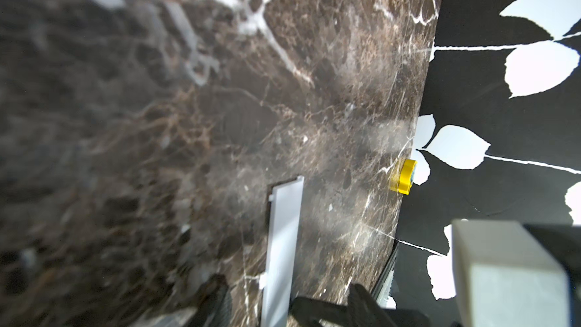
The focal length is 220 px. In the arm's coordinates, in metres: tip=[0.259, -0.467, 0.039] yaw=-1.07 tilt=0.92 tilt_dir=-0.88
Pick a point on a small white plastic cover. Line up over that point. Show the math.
Small white plastic cover: pixel (285, 198)
Going straight down, the gripper lands at: (250, 270)
Gap right in the image ≈ 0.025 m
Gap up in the image ≈ 0.029 m
Image right, in the arm's axes = (cos(yaw), sin(yaw)) = (cos(-1.07), sin(-1.07)) = (0.480, -0.877)
Image up, in the arm's axes = (-sin(yaw), cos(yaw)) = (0.877, 0.480)
Move = gap right × image right + gap up × image up = 0.025 × (0.480, -0.877) + 0.029 × (0.877, 0.480) = (0.037, -0.008) m
Goal = tip + move = (0.259, -0.467) + (0.037, -0.008) = (0.296, -0.475) m
Distance to move = √(0.037² + (-0.008)²) = 0.038 m
Lined up before moving (within 0.02 m)? 0.038 ≥ 0.02, so no
